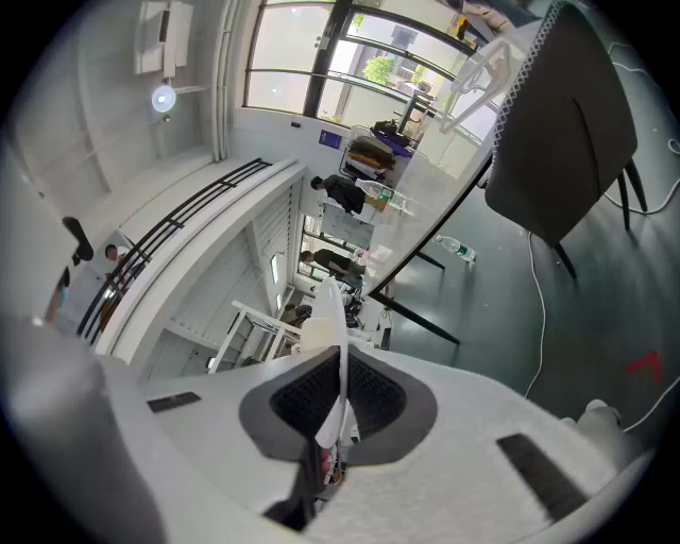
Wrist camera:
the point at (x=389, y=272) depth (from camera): 0.5m
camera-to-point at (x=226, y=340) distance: 1.3m
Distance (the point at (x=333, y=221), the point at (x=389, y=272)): 3.6m
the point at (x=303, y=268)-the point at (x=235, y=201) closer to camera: the point at (x=235, y=201)
